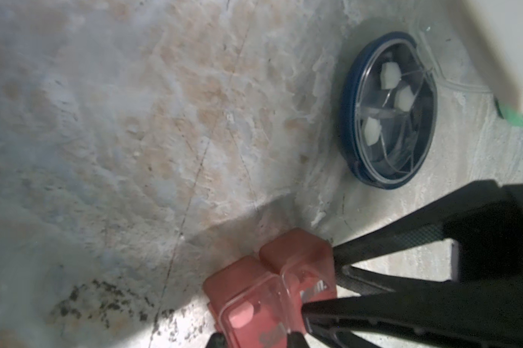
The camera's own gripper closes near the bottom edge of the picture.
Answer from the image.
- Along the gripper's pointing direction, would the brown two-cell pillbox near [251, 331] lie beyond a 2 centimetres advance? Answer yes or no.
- no
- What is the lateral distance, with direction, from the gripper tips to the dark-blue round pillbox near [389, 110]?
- 7 centimetres to the right
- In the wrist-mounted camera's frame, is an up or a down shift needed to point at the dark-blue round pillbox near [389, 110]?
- up
